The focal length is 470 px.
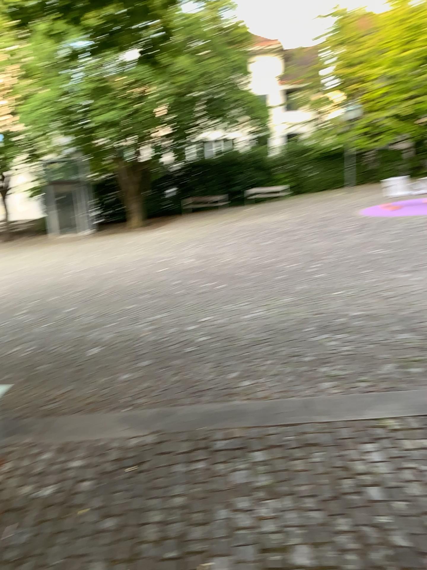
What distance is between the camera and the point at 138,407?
3.59 metres

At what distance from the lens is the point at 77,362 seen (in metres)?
4.85

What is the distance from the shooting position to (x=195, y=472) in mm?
2510

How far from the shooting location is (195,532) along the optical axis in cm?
208

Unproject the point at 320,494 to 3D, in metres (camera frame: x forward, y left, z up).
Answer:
(2.25, -0.50, -1.00)

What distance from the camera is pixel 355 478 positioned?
233cm

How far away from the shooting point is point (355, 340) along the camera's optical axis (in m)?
4.42

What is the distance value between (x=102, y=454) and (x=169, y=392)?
115cm

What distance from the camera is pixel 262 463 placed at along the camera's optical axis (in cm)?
253

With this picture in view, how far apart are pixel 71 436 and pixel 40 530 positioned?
0.87 m

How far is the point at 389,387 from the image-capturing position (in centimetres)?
339

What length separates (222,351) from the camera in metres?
4.66

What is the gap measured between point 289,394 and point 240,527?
60.8 inches

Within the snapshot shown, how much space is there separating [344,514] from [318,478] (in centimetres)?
27

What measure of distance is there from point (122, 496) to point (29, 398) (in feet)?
6.64

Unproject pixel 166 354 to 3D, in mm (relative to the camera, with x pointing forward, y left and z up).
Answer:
(4797, 481, -715)

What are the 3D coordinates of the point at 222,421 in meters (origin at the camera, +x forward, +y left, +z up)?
(3.01, -0.05, -0.87)
